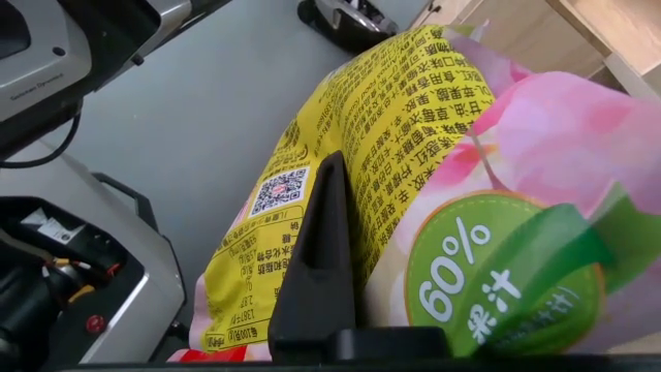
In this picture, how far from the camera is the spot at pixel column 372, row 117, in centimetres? Approx. 9.6 centimetres.
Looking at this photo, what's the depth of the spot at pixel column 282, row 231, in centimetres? Approx. 10.9 centimetres.
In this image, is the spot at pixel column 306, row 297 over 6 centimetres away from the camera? Yes.
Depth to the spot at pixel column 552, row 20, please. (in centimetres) Approx. 66.2 centimetres.
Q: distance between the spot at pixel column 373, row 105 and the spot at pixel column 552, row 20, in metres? Approx. 0.772 metres.
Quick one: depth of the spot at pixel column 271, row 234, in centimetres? Approx. 11.1 centimetres.
